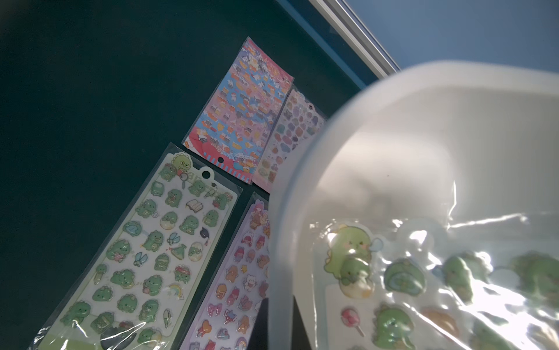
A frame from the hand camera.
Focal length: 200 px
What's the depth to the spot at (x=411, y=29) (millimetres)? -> 352 mm, roughly.
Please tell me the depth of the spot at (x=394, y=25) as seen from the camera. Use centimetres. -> About 35.4 cm.
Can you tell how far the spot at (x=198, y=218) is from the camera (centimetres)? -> Roughly 22.7 cm.
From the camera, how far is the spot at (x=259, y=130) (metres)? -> Around 0.293 m.
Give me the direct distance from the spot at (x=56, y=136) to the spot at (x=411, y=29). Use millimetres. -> My estimate is 527 mm.
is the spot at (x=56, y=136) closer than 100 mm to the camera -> No
